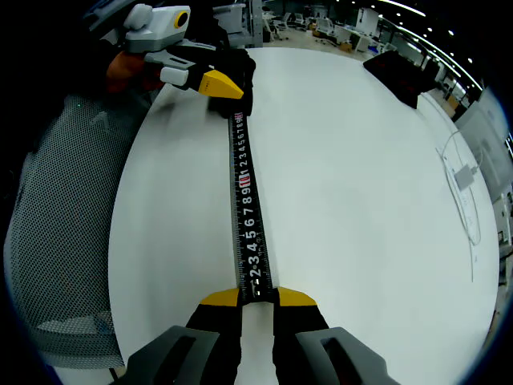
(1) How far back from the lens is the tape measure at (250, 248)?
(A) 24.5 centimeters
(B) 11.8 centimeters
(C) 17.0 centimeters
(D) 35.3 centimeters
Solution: (B)
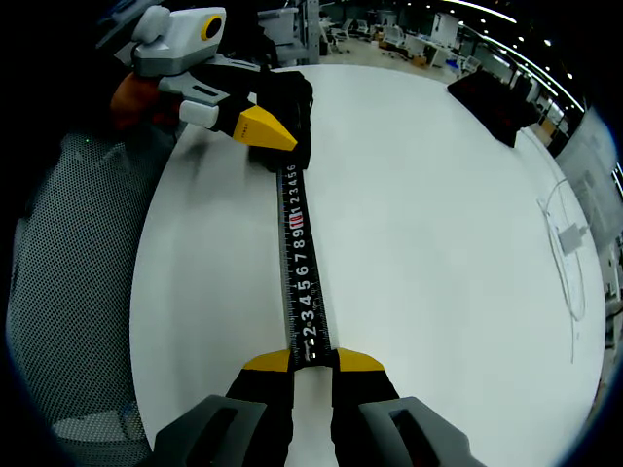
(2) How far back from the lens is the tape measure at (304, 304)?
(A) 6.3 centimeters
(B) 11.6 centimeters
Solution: (B)
